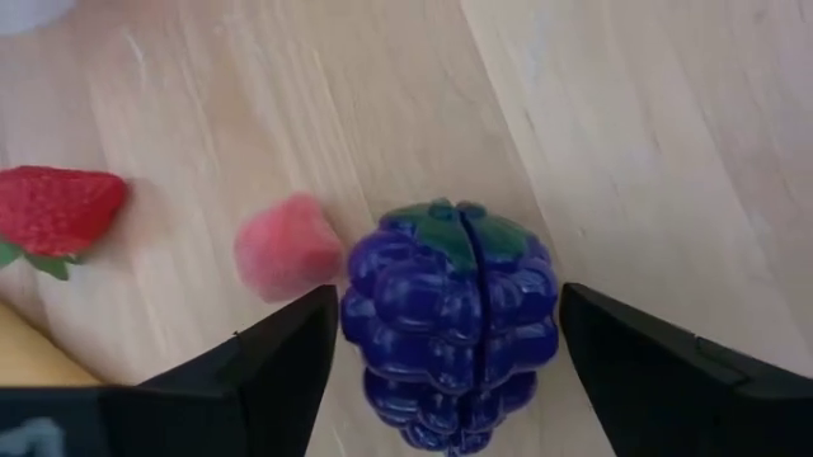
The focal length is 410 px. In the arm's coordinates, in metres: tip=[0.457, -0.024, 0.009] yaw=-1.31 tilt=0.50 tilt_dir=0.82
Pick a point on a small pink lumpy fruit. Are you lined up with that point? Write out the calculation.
Small pink lumpy fruit: pixel (286, 243)
Spot straight below the gripper: (447, 301)
Error right in the image: about -0.042 m
Error up in the image: about 0.015 m
Image right, in the arm's axes = (cos(yaw), sin(yaw)) = (cos(-1.31), sin(-1.31)) = (0.258, -0.966)
Image up, in the arm's axes = (-sin(yaw), cos(yaw)) = (0.966, 0.258)
Move = error right * image right + error up * image up = -0.042 * (0.258, -0.966) + 0.015 * (0.966, 0.258) = (0.004, 0.044) m
Goal = tip + move = (0.457, -0.024) + (0.004, 0.044) = (0.461, 0.020) m
Length of the move = sqrt(0.004^2 + 0.044^2) = 0.044 m
Lined up (within 0.02 m)? 0.044 >= 0.02, so no
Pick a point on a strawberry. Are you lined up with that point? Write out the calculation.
Strawberry: pixel (60, 203)
Spot straight below the gripper: (447, 301)
Error right in the image: about -0.126 m
Error up in the image: about 0.028 m
Image right, in the arm's axes = (cos(yaw), sin(yaw)) = (cos(-1.31), sin(-1.31)) = (0.258, -0.966)
Image up, in the arm's axes = (-sin(yaw), cos(yaw)) = (0.966, 0.258)
Move = error right * image right + error up * image up = -0.126 * (0.258, -0.966) + 0.028 * (0.966, 0.258) = (-0.005, 0.129) m
Goal = tip + move = (0.457, -0.024) + (-0.005, 0.129) = (0.452, 0.105) m
Length of the move = sqrt((-0.005)^2 + 0.129^2) = 0.129 m
Lined up (within 0.02 m)? 0.129 >= 0.02, so no
